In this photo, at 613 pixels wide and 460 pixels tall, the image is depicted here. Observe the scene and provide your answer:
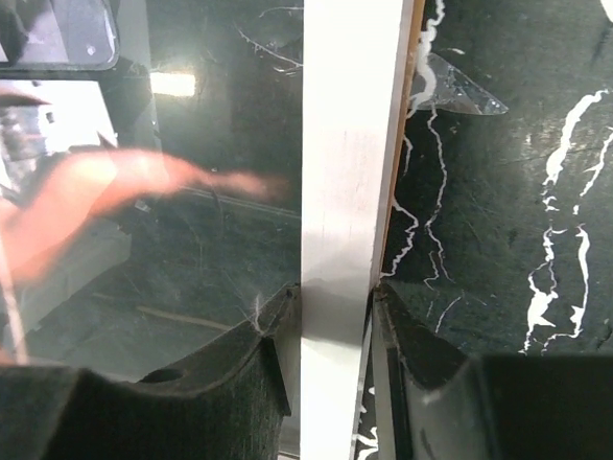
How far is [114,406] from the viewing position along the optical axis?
4.0cm

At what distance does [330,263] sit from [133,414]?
0.098m

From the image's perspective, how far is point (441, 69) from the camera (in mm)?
117

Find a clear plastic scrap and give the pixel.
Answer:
(458, 93)

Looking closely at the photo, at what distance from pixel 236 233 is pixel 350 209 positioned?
5.3 centimetres

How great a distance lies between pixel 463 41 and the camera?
112 millimetres

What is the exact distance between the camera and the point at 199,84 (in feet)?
0.455

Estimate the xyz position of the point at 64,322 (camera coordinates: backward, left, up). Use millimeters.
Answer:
(-223, 112, -43)

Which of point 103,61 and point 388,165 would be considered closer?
point 388,165

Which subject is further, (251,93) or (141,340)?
(141,340)

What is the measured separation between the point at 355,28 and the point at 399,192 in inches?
2.08

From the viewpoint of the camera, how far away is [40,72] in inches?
6.00

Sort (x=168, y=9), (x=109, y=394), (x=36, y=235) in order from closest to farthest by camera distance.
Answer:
(x=109, y=394), (x=168, y=9), (x=36, y=235)

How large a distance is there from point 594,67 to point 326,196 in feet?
0.248

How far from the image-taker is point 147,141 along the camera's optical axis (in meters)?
0.154

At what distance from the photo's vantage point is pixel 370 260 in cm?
13.3

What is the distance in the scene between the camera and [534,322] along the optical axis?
149mm

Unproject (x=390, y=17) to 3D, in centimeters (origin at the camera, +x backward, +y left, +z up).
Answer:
(-10.0, -1.9, 4.7)
